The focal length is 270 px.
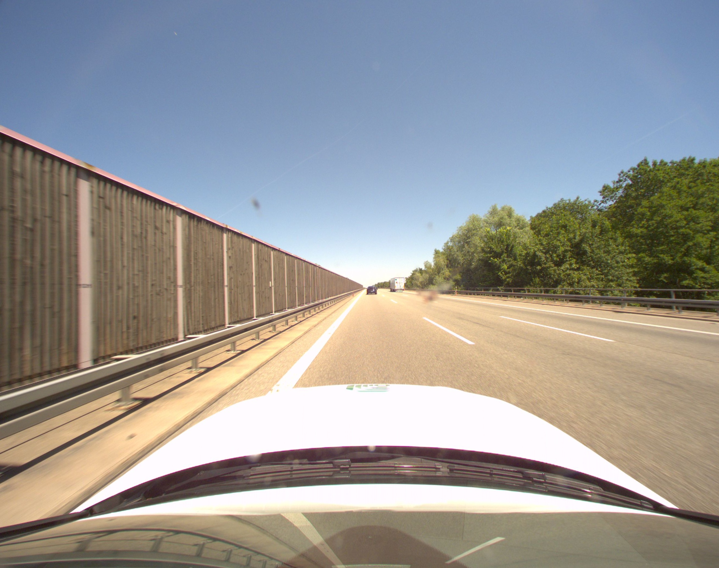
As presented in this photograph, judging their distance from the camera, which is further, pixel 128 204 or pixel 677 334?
pixel 677 334

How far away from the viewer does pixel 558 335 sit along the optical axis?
8.05 m

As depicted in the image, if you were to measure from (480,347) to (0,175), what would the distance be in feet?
27.6

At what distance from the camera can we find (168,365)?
11.7 feet

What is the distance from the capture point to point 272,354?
19.3 ft

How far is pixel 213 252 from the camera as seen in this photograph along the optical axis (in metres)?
7.42

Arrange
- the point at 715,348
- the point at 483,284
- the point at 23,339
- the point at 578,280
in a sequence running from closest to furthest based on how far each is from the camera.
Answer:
the point at 23,339 → the point at 715,348 → the point at 578,280 → the point at 483,284

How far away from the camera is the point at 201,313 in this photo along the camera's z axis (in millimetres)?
6772

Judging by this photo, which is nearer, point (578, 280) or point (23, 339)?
point (23, 339)

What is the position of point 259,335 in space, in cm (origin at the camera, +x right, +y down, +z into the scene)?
(-289, 144, 744)

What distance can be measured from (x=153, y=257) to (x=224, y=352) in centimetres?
240

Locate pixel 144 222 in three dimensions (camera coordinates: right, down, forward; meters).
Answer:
(-4.22, -1.13, 5.16)

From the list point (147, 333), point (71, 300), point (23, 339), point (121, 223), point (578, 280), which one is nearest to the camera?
point (23, 339)

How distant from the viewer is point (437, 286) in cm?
6558

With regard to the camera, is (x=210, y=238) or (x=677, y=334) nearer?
(x=210, y=238)

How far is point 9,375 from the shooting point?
3136mm

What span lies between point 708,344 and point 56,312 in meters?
13.2

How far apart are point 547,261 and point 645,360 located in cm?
2486

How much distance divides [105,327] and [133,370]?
198cm

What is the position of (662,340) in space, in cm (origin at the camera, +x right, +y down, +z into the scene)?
(800, 155, 723)

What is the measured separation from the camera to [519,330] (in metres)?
9.24

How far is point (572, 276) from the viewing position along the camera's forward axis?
24799 mm

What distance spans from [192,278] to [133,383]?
13.1 feet
